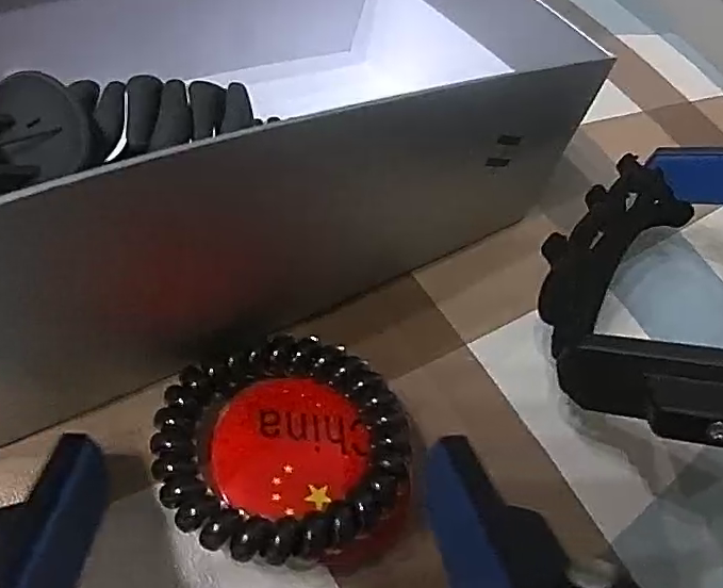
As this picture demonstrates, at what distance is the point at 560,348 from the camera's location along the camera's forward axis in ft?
0.470

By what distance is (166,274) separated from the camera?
0.355ft

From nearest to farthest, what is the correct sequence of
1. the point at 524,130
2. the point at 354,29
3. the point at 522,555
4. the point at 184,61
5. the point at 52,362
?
the point at 522,555 → the point at 52,362 → the point at 524,130 → the point at 184,61 → the point at 354,29

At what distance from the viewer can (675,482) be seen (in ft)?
0.529

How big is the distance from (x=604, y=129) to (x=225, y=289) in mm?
211

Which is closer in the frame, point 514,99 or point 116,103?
point 116,103

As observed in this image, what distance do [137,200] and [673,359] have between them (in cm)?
10.4

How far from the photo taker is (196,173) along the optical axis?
9.4 cm

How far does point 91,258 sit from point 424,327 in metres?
0.095

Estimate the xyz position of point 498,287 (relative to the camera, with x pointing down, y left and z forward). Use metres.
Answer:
(-0.002, -0.039, 0.185)

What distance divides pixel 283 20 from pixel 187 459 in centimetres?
14.7

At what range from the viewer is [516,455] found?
0.152 meters

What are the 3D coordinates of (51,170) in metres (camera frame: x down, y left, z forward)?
(-0.022, 0.055, 0.106)

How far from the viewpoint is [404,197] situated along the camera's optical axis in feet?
0.463

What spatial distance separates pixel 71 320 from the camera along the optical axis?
0.100 meters

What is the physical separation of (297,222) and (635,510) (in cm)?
11.1

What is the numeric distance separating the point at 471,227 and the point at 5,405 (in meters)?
0.127

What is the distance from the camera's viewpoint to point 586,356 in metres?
0.135

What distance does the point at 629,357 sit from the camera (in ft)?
0.420

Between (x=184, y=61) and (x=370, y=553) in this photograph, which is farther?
(x=184, y=61)

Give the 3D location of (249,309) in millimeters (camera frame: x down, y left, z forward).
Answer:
(3, 23, 136)

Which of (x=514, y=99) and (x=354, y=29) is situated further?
(x=354, y=29)

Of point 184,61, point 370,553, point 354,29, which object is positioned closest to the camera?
point 370,553
